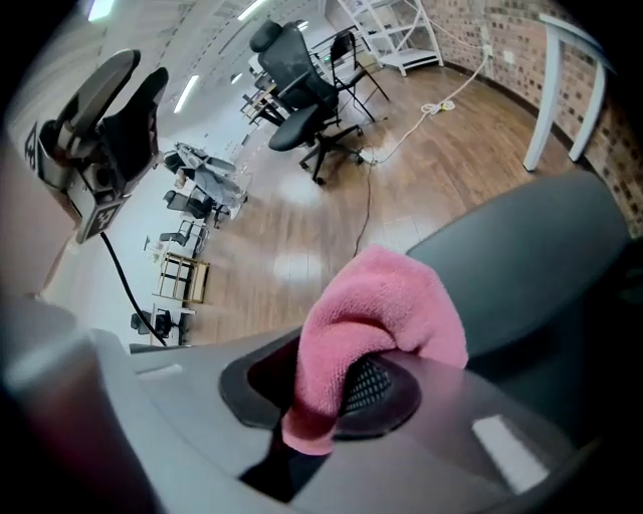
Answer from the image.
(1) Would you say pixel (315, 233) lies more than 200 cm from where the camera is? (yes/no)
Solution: no
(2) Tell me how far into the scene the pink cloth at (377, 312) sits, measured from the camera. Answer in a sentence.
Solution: In this image, the depth of the pink cloth at (377, 312) is roughly 7.4 cm.
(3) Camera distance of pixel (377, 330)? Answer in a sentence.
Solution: Seen from the camera, pixel (377, 330) lies at a depth of 7.2 cm.
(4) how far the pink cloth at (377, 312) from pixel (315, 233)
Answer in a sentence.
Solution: Measured in 3D, the distance from the pink cloth at (377, 312) to pixel (315, 233) is 96.8 cm.
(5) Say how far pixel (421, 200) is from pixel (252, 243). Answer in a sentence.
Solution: Going straight from pixel (421, 200) to pixel (252, 243) covers 149.6 cm.
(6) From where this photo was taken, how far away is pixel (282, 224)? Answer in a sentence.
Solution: The depth of pixel (282, 224) is 128.6 cm.
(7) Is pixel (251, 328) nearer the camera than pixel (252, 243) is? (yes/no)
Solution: yes
